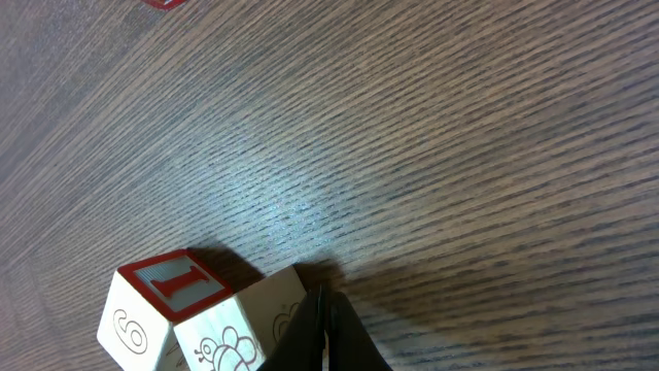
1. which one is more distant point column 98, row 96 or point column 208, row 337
Point column 98, row 96
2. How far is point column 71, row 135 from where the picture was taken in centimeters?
About 16.7 centimetres
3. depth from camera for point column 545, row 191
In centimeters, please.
About 8.2 centimetres
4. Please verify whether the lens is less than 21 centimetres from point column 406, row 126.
Yes
